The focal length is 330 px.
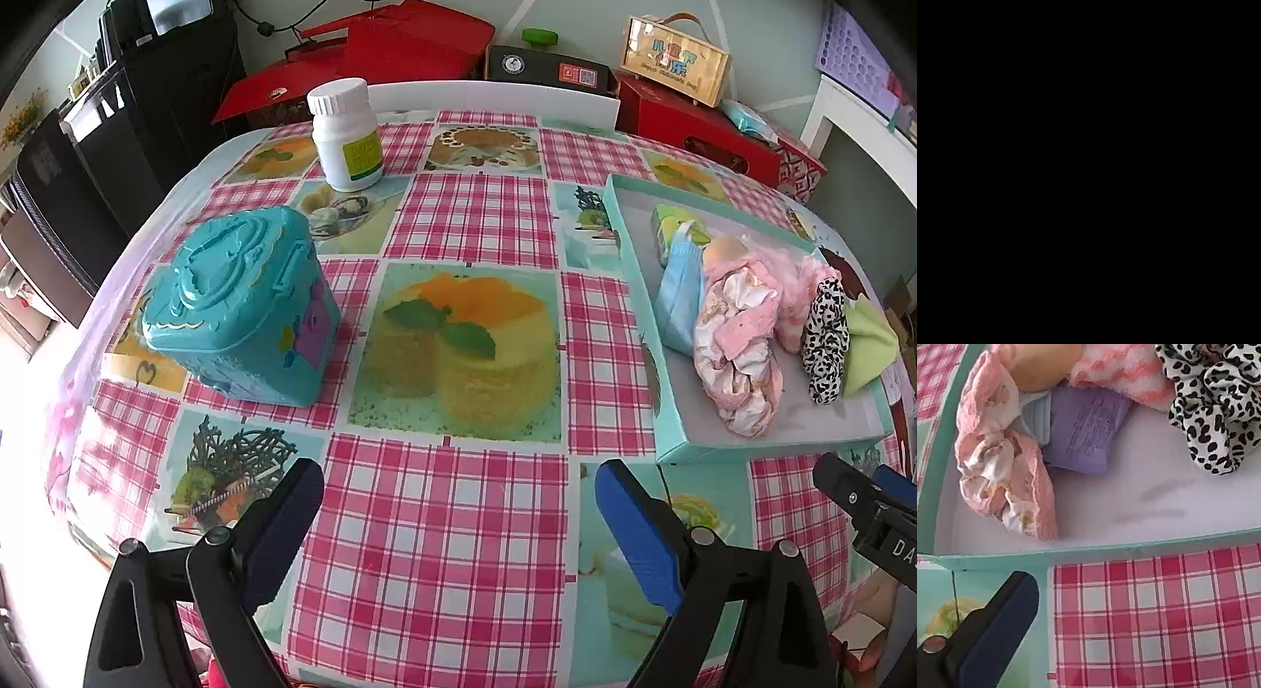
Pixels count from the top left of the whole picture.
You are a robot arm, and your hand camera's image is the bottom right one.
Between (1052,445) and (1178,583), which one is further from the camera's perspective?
(1052,445)

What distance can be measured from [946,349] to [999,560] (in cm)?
26.4

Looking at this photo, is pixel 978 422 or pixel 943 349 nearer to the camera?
pixel 978 422

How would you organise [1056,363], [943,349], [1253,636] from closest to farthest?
[1253,636], [1056,363], [943,349]

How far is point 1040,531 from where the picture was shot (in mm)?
166

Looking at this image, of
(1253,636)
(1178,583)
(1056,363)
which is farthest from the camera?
(1056,363)

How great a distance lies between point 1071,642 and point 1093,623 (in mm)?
15

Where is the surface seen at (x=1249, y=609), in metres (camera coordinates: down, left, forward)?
(0.046, -0.072, 0.138)

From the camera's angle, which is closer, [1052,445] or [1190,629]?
[1190,629]

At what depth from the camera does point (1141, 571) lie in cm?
16.2

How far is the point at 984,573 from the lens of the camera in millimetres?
189

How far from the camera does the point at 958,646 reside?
3.09 inches

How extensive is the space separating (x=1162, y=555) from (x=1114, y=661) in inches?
2.25

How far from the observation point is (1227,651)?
135 millimetres

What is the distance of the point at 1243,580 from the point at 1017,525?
11.5 centimetres

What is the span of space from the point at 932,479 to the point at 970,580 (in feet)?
0.22

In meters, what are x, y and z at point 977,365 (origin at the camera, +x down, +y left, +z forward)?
(-0.076, 0.063, 0.157)

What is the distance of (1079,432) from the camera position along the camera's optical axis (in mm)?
184

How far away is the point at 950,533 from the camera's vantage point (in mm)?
202

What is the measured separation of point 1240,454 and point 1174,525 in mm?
50

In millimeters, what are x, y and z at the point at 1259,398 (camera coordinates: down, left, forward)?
(-57, -81, 138)

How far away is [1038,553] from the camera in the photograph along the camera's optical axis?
0.15 m

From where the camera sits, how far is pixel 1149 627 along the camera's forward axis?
5.92 inches
